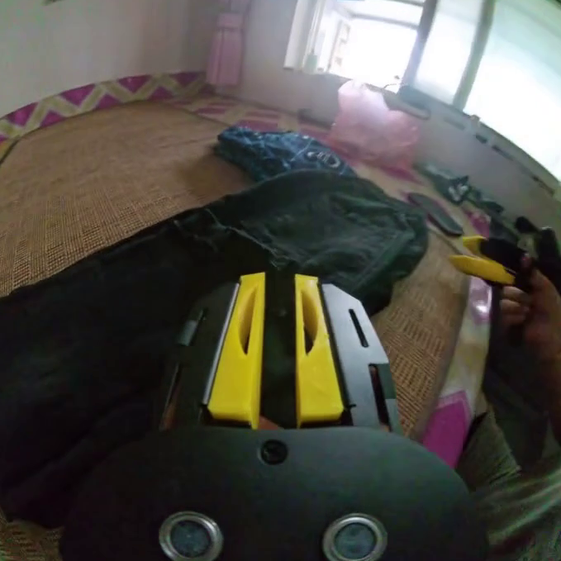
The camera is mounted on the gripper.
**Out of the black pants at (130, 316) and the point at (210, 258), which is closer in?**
black pants at (130, 316)

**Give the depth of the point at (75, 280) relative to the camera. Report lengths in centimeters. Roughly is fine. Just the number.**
23

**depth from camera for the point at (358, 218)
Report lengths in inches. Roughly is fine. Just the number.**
16

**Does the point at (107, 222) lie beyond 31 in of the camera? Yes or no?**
no

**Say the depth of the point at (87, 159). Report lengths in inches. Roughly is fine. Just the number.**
19

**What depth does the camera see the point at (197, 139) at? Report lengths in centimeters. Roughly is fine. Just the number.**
63

